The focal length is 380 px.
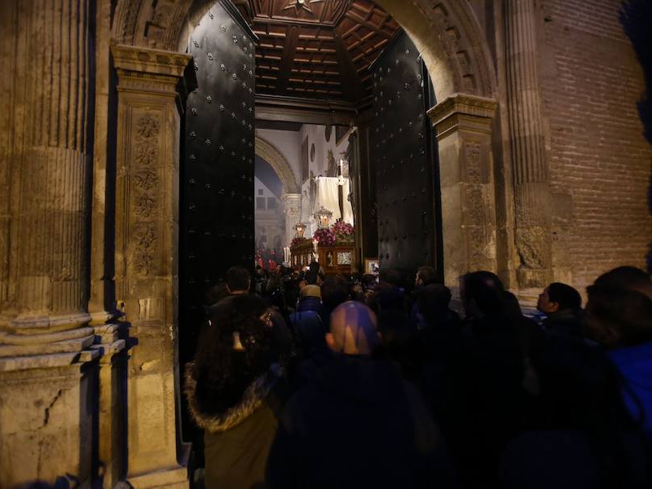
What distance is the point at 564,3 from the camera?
577 centimetres

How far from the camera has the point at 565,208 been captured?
5265 mm

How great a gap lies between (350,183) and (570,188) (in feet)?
26.0

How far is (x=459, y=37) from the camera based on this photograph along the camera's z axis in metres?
5.07

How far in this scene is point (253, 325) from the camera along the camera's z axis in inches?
69.2

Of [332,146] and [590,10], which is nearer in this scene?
[590,10]

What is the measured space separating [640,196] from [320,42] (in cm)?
751

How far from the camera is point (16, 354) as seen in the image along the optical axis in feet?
8.23

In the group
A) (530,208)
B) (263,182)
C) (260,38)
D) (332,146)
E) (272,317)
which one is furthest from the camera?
(263,182)

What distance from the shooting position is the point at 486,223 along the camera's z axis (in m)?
4.99

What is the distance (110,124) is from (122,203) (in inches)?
27.2

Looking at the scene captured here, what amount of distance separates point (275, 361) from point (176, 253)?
1.79 m

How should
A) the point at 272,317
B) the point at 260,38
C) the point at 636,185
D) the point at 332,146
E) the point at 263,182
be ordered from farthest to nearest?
the point at 263,182, the point at 332,146, the point at 260,38, the point at 636,185, the point at 272,317

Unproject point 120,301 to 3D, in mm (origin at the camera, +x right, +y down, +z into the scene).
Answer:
(-1784, 491, 3285)

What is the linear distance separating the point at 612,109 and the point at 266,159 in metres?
19.1

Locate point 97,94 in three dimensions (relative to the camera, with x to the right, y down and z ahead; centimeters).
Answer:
(-196, -128, 325)

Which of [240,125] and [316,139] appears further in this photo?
[316,139]

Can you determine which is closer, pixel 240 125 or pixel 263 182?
pixel 240 125

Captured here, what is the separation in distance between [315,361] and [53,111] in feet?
8.88

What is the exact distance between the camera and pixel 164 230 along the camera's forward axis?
3408mm

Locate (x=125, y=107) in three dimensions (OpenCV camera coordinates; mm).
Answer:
(-1809, -1241, 3425)

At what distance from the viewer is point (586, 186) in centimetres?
553

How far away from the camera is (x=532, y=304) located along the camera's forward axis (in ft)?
15.5
